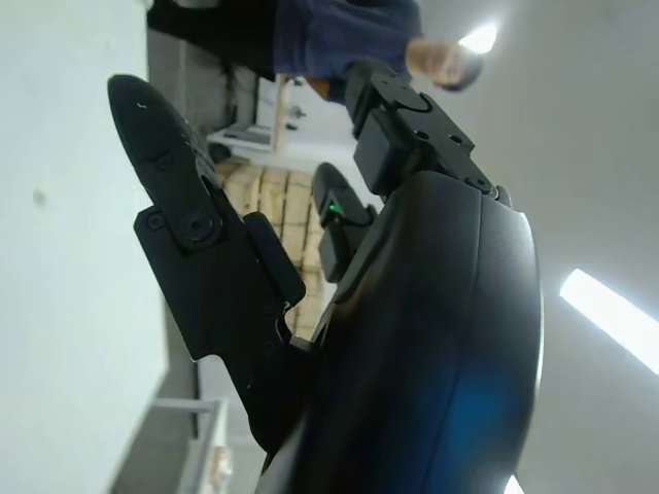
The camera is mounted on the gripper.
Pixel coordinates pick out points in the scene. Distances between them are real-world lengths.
distance from the spot at 13,155 to the spot at 215,28 is roughly 1375 mm
The estimated depth of the spot at 78,56 from the camera is 304 mm.
For the spot at 236,140 versus the spot at 13,155, the deeper object is the spot at 236,140.
A string stretched from the spot at 236,140 to the spot at 73,65 would measure 3277 mm.
In the depth comparison of the spot at 73,65 and the spot at 215,28, the closer one is the spot at 73,65.
